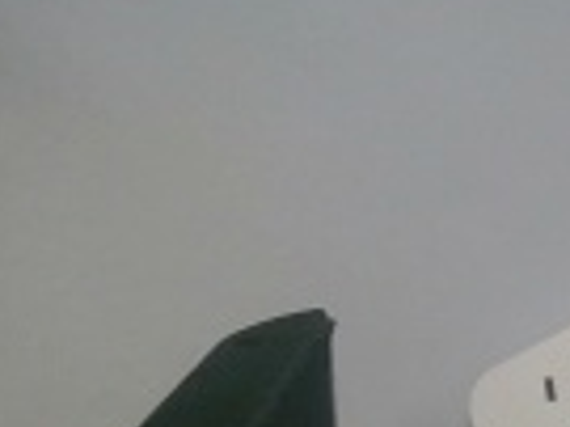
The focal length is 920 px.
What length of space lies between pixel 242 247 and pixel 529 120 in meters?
0.122

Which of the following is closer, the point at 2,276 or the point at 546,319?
the point at 546,319

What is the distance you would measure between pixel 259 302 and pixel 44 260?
2.77 inches

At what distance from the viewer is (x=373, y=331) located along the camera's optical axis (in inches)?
11.19

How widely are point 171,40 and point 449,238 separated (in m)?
0.154

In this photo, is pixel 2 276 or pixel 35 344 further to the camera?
pixel 2 276

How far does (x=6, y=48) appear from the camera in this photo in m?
0.402

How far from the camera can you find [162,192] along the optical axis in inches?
13.28

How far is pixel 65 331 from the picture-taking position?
0.296 metres

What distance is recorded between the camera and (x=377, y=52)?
1.272 feet

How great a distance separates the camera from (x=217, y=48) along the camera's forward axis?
39.6 centimetres

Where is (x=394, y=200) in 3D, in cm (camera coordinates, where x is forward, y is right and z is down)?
(32.5, 3.9, -0.4)

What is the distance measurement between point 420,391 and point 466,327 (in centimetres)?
2.8

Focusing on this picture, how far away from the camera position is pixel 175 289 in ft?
0.998

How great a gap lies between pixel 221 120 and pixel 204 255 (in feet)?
0.225

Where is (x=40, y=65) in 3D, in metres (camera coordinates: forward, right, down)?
(0.394, -0.089, -0.055)

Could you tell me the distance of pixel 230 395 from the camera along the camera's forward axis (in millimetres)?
85

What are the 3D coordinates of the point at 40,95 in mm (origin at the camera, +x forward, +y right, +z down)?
(380, -86, -42)

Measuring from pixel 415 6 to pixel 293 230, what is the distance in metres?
0.144

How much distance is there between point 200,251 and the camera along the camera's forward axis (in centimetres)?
31.5
